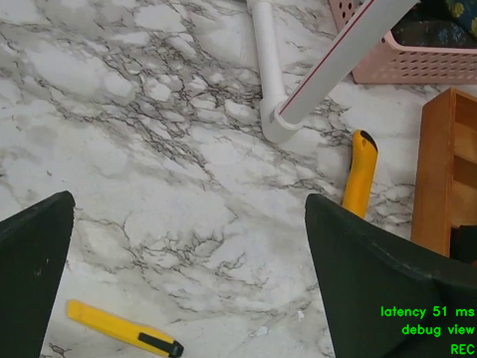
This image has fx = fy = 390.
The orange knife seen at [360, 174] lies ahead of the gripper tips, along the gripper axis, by seventeen centimetres.
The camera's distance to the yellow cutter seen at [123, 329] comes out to thirty-two centimetres.
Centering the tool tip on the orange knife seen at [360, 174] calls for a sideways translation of seventeen centimetres right.
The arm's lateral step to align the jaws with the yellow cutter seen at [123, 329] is six centimetres left.
